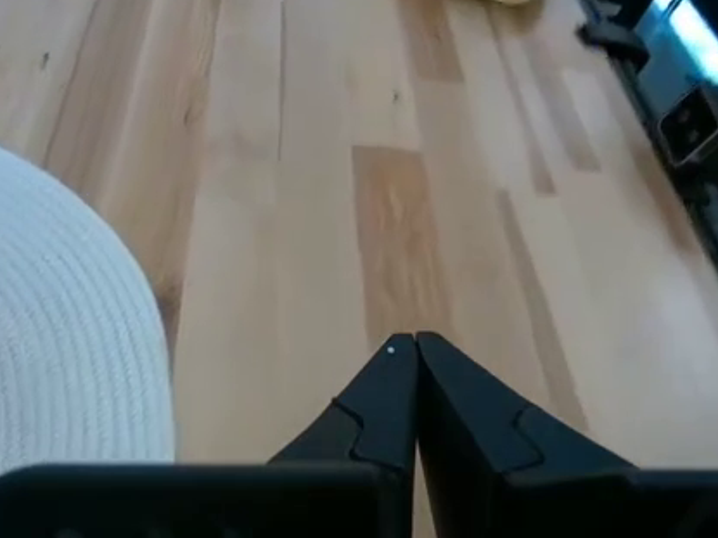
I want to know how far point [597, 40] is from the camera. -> 47.3 cm.
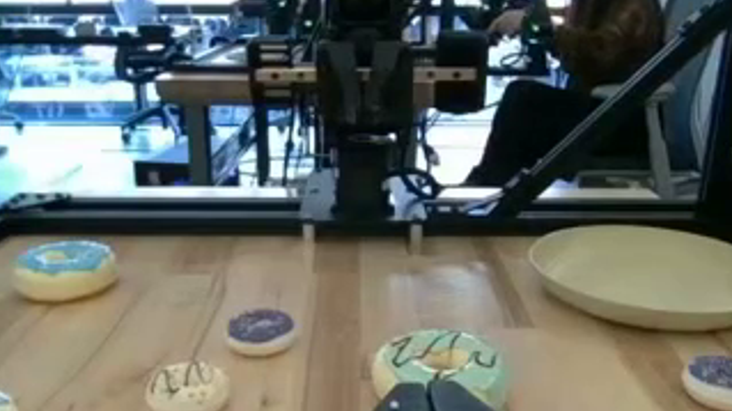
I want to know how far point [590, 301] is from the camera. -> 55.9 cm.
